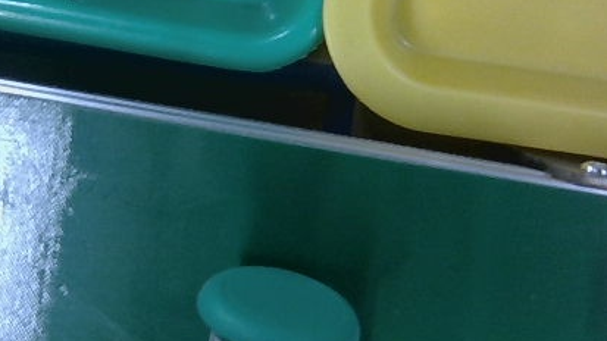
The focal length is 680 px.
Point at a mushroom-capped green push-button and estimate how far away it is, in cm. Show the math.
Position in the image: (279, 315)
Opposite edges: (197, 295), (360, 336)
Size in the image = √((360 − 197)² + (336 − 295)²) = 168 px
True size ≈ 4.1 cm
Depth = focal length × true size / size in the image = 680 × 4.1 / 168 = 16.6 cm
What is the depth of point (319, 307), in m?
0.168
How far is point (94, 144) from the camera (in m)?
0.173
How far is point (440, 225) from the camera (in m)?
0.173
